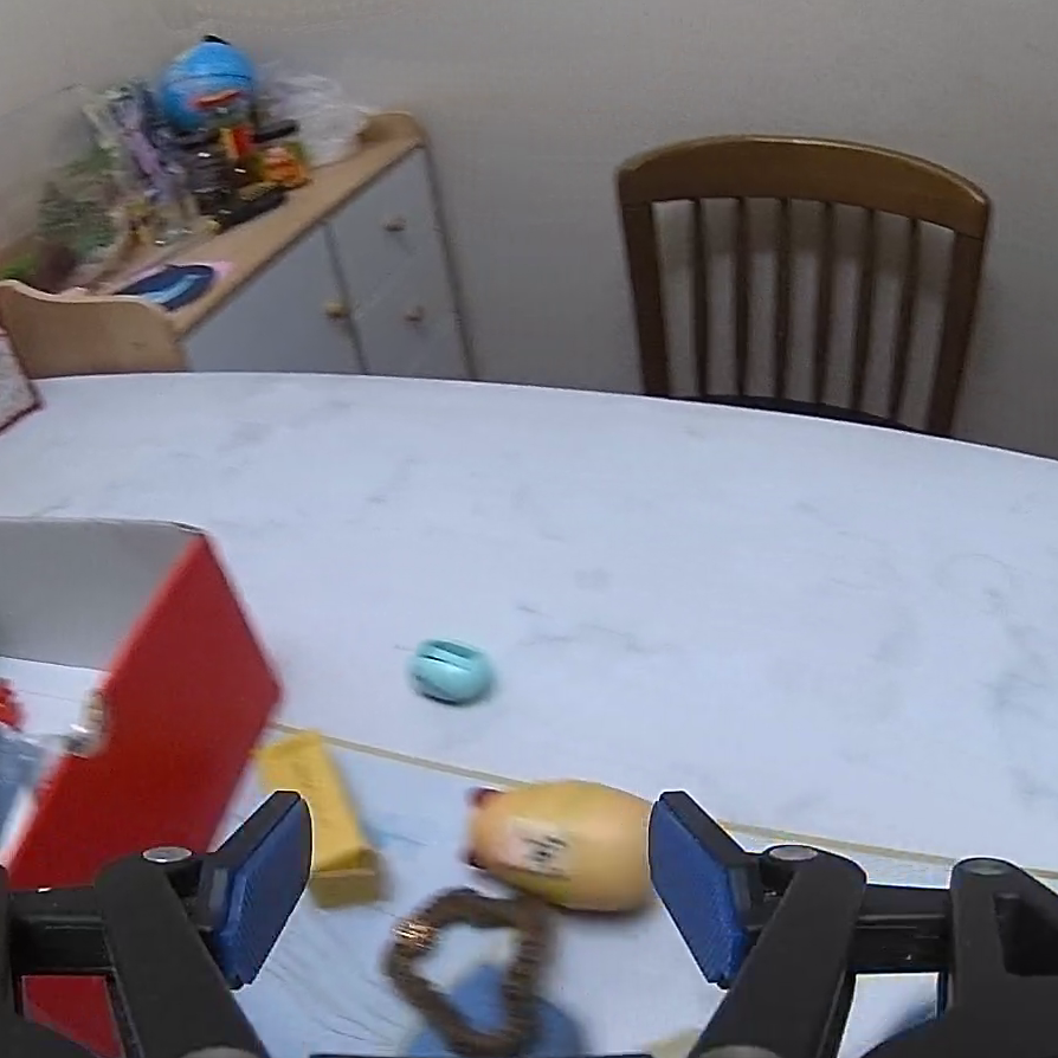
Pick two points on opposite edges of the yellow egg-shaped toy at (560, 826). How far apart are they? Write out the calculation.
Physical size: about 4.7 cm
Opposite edges: (558, 907), (562, 781)
Size in the image = sqrt((562 - 558)^2 + (907 - 781)^2) = 126 px
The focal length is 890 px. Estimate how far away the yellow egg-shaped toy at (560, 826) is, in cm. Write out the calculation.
Depth = focal length * physical size / size in the image = 890 * 4.7 / 126 = 33.2 cm
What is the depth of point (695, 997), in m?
0.300
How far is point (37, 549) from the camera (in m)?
0.417
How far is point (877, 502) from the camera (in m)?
0.474
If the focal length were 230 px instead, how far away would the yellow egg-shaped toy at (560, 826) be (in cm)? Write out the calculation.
Depth = focal length * physical size / size in the image = 230 * 4.7 / 126 = 8.6 cm
